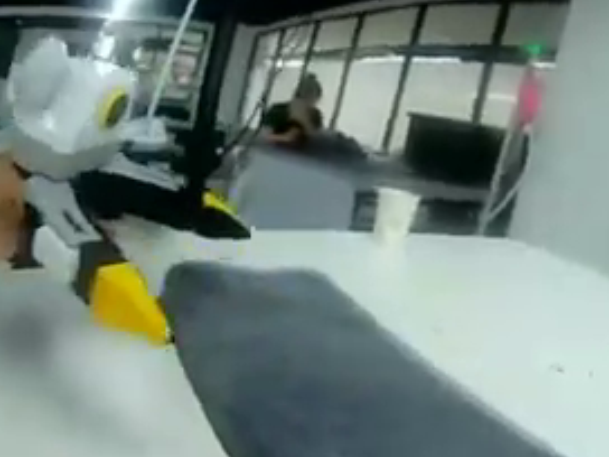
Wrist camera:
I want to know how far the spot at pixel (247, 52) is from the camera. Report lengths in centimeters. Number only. 628
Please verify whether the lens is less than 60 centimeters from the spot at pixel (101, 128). Yes
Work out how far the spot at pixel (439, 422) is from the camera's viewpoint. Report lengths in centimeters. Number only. 27
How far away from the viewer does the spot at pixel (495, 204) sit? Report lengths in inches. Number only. 104
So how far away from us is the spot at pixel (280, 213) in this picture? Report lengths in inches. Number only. 103
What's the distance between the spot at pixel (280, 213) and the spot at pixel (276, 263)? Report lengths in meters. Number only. 2.06
